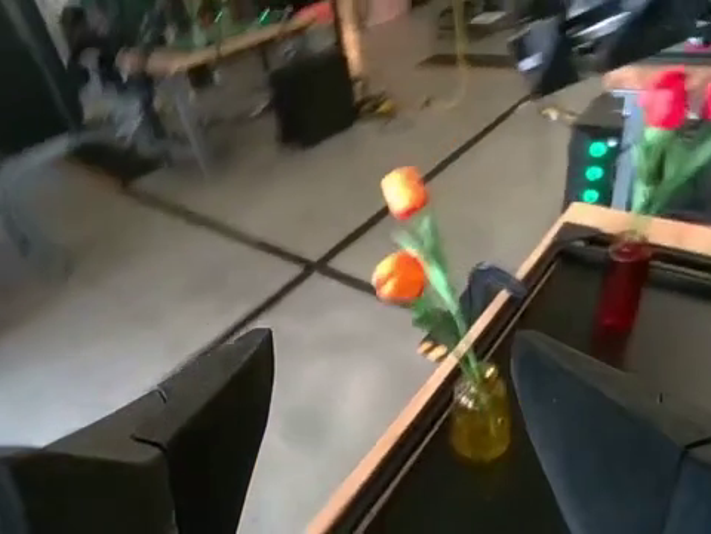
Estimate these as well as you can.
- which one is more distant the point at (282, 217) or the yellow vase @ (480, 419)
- the point at (282, 217)
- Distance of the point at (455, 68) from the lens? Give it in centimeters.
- around 477 centimetres
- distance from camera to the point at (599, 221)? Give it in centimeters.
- around 86 centimetres
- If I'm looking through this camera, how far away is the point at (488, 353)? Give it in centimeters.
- around 66 centimetres
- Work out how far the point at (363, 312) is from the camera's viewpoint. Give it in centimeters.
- around 209 centimetres
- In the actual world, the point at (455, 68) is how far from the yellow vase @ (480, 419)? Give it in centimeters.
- around 484 centimetres
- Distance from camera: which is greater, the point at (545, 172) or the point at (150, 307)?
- the point at (545, 172)
